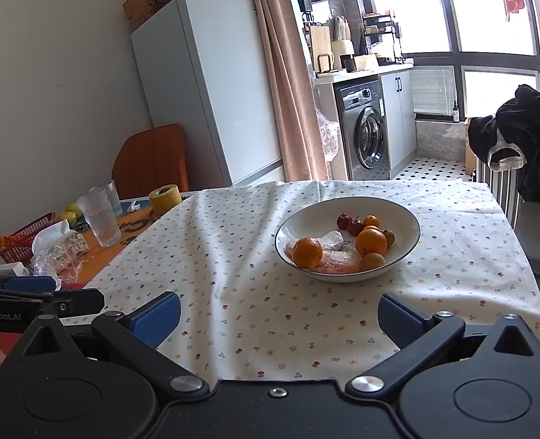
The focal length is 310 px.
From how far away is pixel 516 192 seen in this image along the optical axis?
39.04 inches

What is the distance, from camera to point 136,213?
2.627ft

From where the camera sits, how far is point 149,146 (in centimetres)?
134.0

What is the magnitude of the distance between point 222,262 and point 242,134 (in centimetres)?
89.6

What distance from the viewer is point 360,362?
271 mm

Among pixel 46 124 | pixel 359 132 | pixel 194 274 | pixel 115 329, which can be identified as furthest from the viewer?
pixel 359 132

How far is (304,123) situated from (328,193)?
2.931ft

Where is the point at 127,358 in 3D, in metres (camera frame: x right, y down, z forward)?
(-0.035, 0.033, 0.064)

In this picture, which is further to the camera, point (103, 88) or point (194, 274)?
point (103, 88)

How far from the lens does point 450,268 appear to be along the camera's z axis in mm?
348

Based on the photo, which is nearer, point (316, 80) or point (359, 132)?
point (316, 80)

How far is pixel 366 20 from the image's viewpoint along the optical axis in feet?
7.839

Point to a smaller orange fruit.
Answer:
(371,221)

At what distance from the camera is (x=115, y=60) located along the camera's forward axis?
4.139ft

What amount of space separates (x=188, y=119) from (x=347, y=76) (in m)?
1.021

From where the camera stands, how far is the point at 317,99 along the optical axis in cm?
169.5

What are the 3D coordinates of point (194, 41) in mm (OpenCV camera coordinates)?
(-293, -683, 1019)

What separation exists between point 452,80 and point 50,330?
3.050 m
